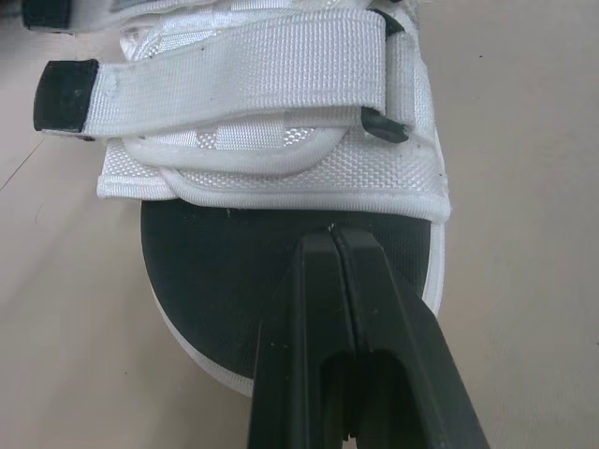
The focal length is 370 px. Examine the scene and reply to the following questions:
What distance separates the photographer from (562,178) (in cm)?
10.4

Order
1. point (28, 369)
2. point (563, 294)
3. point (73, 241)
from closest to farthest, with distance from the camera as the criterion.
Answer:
point (563, 294)
point (28, 369)
point (73, 241)

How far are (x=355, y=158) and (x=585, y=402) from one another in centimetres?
7.5

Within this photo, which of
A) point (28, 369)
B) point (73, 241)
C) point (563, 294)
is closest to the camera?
point (563, 294)

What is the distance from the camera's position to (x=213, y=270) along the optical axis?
104mm

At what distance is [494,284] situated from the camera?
0.301 feet

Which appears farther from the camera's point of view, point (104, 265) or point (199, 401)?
point (104, 265)

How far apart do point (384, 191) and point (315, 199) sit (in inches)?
0.69

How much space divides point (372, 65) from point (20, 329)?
13.5 cm

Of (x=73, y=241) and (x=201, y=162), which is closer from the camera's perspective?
(x=201, y=162)

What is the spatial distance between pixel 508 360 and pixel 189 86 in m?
0.111

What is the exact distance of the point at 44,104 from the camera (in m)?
0.119

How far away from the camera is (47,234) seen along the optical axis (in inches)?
5.55

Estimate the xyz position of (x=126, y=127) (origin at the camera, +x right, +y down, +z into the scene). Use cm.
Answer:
(-5.4, -3.0, 11.3)

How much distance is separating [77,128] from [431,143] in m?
0.108

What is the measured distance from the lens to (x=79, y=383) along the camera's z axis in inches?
4.00

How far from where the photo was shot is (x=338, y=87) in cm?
8.7

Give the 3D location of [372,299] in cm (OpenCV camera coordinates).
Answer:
(1.2, 1.2, 6.0)

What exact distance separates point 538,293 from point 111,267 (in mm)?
123

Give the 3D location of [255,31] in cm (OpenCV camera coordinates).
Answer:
(-1.3, -5.4, 10.2)

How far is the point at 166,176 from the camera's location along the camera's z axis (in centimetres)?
11.2

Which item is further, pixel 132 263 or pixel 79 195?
pixel 79 195

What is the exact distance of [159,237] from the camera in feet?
0.375
